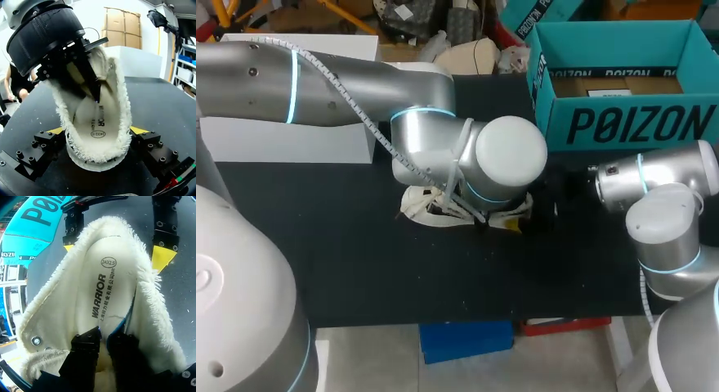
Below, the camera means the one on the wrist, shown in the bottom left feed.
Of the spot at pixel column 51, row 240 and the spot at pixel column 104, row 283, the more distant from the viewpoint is the spot at pixel column 51, row 240.
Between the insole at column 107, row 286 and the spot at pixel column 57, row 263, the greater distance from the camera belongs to the spot at pixel column 57, row 263.
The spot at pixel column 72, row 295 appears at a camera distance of 8.3 cm.
